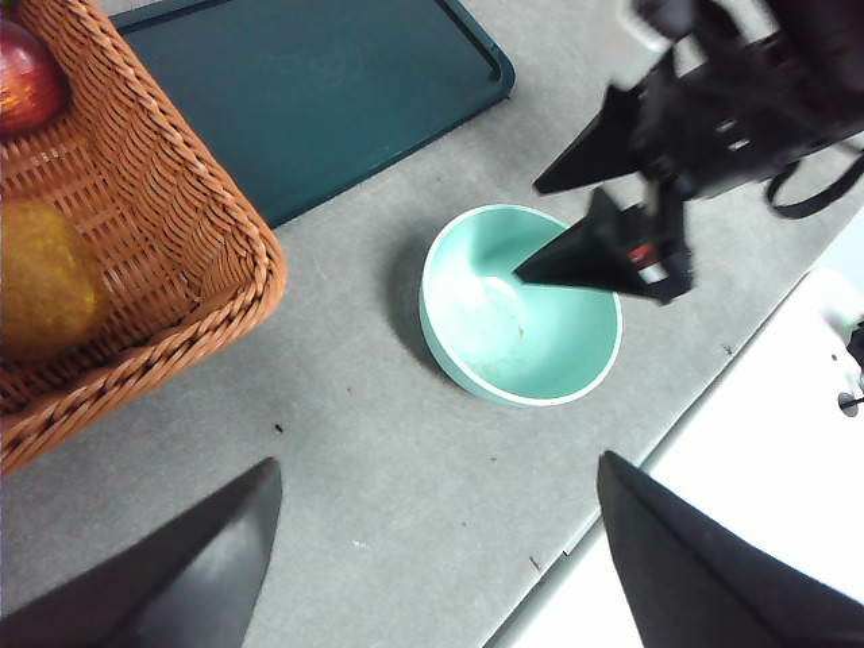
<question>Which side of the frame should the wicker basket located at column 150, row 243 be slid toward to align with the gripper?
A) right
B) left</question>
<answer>A)</answer>
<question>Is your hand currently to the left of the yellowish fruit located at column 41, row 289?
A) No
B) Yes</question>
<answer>A)</answer>
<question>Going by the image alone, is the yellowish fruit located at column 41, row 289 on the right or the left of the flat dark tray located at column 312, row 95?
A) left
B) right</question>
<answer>A)</answer>
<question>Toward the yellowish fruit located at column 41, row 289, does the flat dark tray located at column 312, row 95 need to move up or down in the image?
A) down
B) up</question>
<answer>A)</answer>
